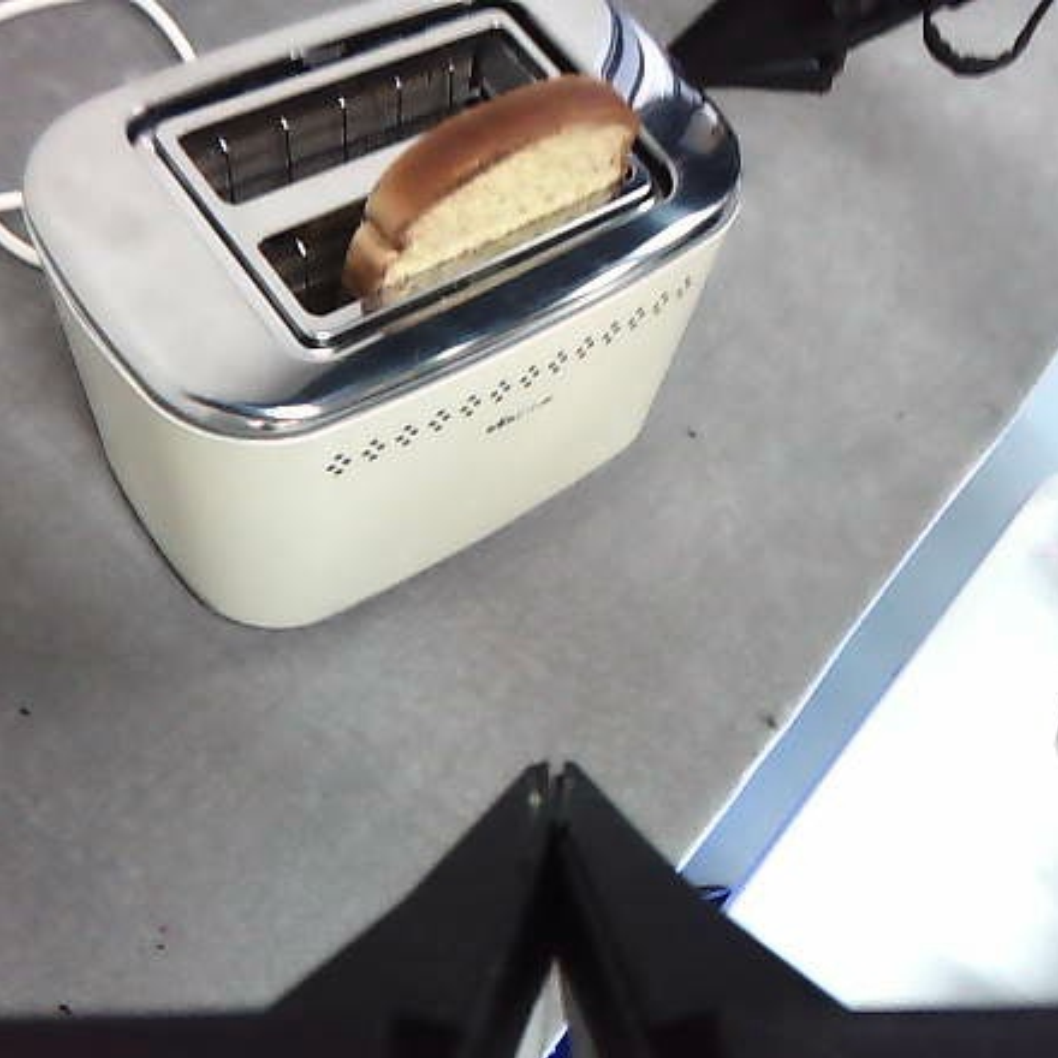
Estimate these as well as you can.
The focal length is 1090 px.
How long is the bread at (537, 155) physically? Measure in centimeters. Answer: Approximately 10.4 centimeters
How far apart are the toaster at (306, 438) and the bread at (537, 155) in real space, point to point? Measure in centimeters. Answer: Approximately 11.7 centimeters
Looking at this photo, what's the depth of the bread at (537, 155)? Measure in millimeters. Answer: Approximately 351 millimeters
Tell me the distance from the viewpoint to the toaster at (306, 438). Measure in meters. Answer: Approximately 0.348 meters
